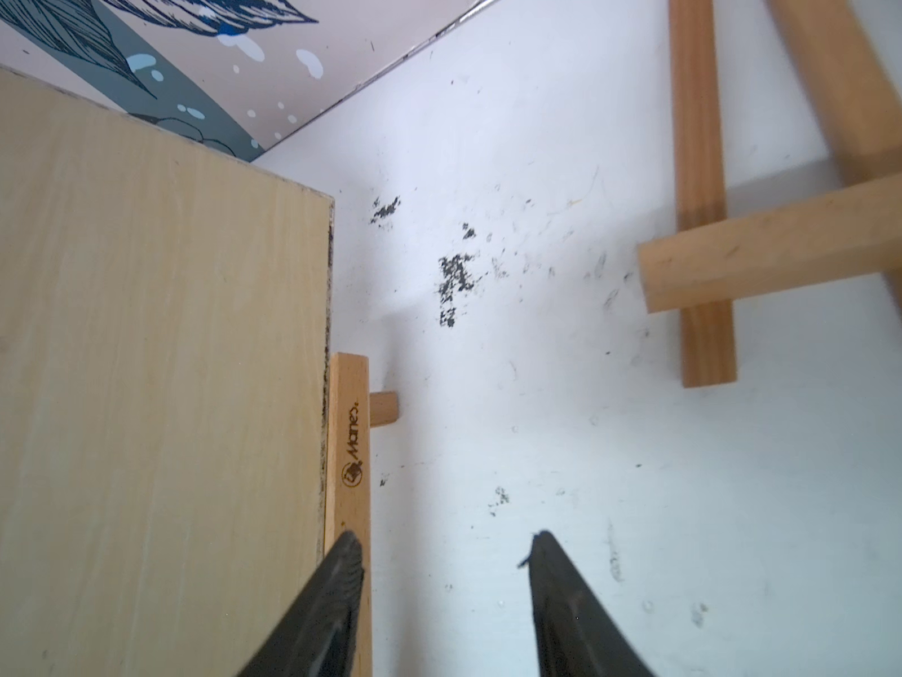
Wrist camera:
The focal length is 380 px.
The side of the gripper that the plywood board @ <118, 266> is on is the left.
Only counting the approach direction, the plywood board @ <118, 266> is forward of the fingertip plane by 8.8 centimeters.
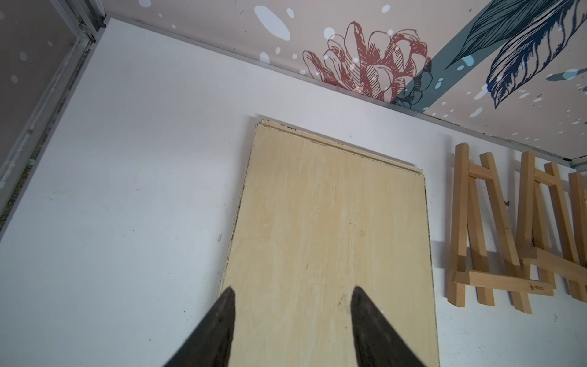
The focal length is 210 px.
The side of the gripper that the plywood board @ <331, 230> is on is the right.
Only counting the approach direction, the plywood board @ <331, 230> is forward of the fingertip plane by 15.9 centimeters.
